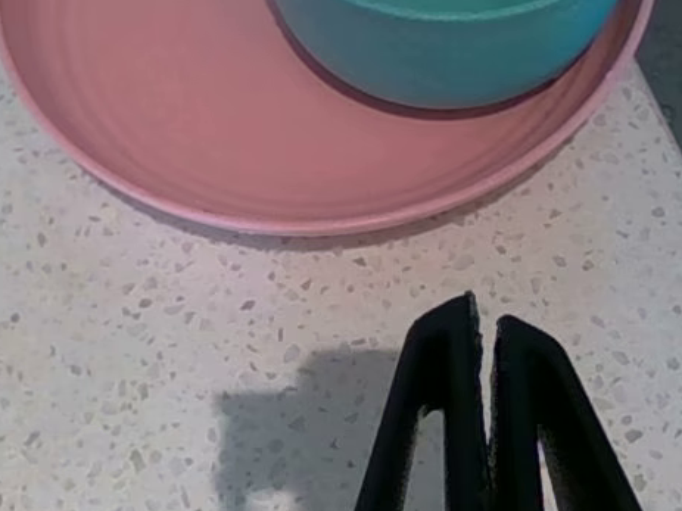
Distance of the plate at <145, 56> from the lens?
(A) 0.075 m
(B) 0.154 m
(C) 0.314 m
C
Tell me the distance between the camera and the surface at <632, 438>.
(A) 0.256 m
(B) 0.386 m
A
The surface at <640, 436> is how far from the camera?
(A) 0.463 m
(B) 0.254 m
B
How far back from the lens is the surface at <407, 302>?
(A) 0.430 m
(B) 0.184 m
(C) 0.282 m
(D) 0.656 m
C
I'd like the distance from the camera to the surface at <282, 473>.
(A) 0.129 m
(B) 0.264 m
B
How far is the plate at <145, 56> away from the surface at <50, 395>?
(A) 0.365 m
(B) 0.110 m
(C) 0.200 m
(D) 0.663 m
B
